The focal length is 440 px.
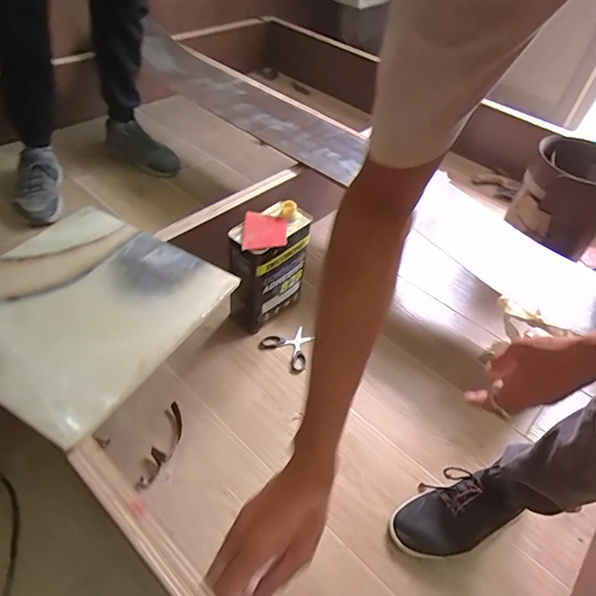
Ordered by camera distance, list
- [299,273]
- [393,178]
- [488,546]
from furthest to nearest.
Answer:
[299,273] → [488,546] → [393,178]

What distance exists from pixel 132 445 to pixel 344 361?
550 millimetres

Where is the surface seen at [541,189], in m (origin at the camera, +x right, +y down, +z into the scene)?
(0.611, -0.272, 1.107)

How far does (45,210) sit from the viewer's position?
1089 millimetres

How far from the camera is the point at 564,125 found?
186.4 centimetres

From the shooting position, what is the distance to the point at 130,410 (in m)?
0.81

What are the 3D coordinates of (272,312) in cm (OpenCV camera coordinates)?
(-5.7, 3.1, 98.4)

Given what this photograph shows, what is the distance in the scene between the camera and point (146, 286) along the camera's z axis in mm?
771

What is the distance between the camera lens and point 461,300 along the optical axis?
1248 millimetres

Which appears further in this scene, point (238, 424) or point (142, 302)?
point (238, 424)

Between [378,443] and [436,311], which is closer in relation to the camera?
[378,443]

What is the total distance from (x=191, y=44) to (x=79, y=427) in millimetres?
1324

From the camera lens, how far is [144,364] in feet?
2.17

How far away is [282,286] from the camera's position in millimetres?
956

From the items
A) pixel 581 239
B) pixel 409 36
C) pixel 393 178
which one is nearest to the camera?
pixel 409 36

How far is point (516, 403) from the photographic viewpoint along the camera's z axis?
48.7 centimetres

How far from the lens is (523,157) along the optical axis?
157.2 centimetres

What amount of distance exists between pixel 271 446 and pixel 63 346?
399mm

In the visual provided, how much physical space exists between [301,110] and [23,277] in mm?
868

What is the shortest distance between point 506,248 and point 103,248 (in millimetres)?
1277

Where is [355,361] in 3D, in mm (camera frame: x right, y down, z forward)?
(53, 60, 413)

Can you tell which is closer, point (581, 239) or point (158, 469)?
point (158, 469)

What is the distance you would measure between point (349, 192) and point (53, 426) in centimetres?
48.7
